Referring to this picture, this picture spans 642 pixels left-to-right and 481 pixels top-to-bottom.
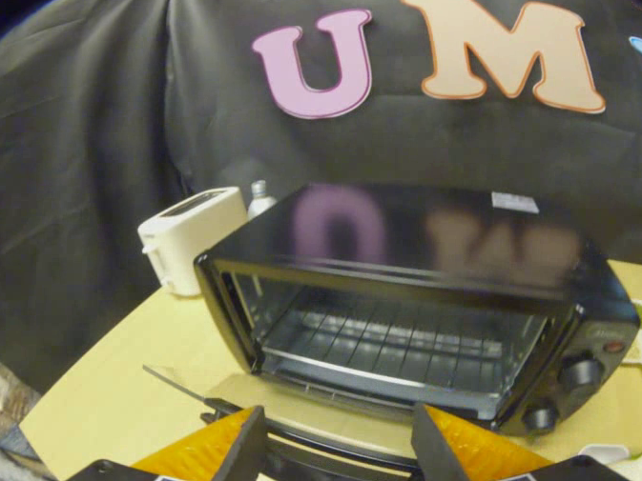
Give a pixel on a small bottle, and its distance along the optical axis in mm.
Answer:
(258, 196), 501 mm

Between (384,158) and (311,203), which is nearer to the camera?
(311,203)

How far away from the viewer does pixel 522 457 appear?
0.07 metres

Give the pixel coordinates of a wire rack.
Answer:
(389, 339)

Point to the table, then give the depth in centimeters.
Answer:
(113, 410), 29.8 centimeters

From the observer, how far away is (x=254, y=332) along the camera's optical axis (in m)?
0.28

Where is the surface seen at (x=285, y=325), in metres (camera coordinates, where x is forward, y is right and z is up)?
(0.330, -0.040, -0.106)

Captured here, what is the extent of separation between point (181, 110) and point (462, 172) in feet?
2.35

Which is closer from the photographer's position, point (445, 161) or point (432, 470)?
point (432, 470)

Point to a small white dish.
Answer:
[604,453]

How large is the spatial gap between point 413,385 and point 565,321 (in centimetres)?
17.7

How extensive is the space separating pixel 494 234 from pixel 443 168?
409mm

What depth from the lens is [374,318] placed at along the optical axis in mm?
349

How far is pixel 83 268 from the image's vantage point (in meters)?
0.59

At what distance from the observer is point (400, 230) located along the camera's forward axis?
237mm

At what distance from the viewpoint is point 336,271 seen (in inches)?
7.62

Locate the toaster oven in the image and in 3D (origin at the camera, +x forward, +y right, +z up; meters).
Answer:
[419,295], at (0.174, 0.058, -0.036)

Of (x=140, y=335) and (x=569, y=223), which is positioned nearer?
(x=569, y=223)

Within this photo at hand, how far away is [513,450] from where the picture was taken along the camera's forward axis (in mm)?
71

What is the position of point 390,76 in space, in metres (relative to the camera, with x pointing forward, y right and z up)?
(0.519, 0.122, 0.373)

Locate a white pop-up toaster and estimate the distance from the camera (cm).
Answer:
[189,237], 49.4 cm

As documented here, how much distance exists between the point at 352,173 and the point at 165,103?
581 millimetres

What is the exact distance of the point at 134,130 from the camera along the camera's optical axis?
2.182 feet
